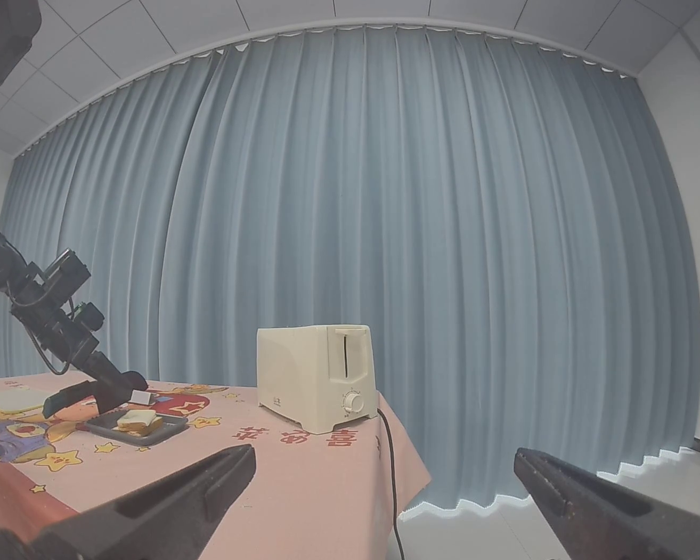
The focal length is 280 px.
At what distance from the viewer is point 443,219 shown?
1.25 metres

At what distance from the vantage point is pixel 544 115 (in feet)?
4.23

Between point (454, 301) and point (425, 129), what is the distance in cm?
91.6

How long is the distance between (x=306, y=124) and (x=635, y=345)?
216.5cm

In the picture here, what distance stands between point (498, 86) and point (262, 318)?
6.109ft

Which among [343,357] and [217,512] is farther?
[343,357]

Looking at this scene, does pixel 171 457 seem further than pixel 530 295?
No

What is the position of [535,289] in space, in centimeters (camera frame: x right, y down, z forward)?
(87.0, 2.4, 113.8)

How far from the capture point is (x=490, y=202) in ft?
4.05

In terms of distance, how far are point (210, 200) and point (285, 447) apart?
140.5 centimetres

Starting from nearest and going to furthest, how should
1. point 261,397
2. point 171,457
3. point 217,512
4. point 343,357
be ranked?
point 217,512 → point 171,457 → point 343,357 → point 261,397

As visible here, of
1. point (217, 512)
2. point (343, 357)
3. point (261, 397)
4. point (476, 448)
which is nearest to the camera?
point (217, 512)

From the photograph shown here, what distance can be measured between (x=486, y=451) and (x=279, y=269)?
4.234 ft

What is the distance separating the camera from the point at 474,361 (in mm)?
1131

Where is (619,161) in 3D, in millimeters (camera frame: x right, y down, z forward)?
(1595, -800, 1171)

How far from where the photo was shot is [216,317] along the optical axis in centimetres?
133.5

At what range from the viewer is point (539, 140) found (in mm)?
1266

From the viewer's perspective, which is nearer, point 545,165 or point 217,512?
point 217,512

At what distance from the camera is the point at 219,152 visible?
143.7cm

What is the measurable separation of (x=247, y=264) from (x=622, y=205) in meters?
2.06

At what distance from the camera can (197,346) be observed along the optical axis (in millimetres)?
1266

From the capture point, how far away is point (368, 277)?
4.053 ft

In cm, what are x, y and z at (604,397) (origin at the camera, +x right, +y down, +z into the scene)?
(131.5, 57.8, 98.9)
